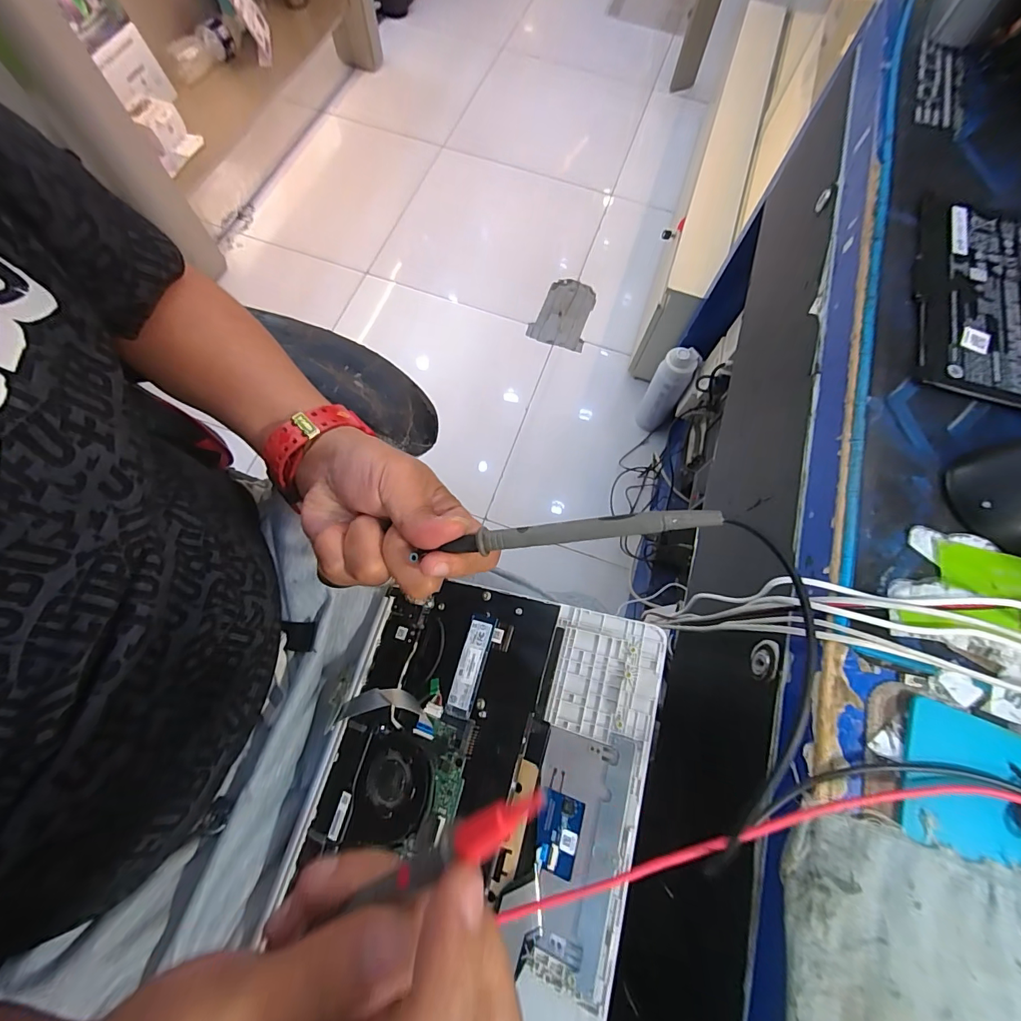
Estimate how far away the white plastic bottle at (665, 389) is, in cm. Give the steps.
Edge pixels: (691, 347), (642, 429)
True size ≈ 23.2 cm
Size in the image = √((691 − 642)² + (429 − 347)²) = 96 px
Focal length ≈ 440 px
Distance from the camera = focal length × true size ÷ size in the image = 440 × 23.2 ÷ 96 = 106.3 cm
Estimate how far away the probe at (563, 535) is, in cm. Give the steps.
Edge pixels: (442, 545), (721, 513)
True size ≈ 13.2 cm
Size in the image = √((721 − 442)² + (545 − 513)²) = 281 px
Distance from the camera = focal length × true size ÷ size in the image = 440 × 13.2 ÷ 281 = 20.7 cm
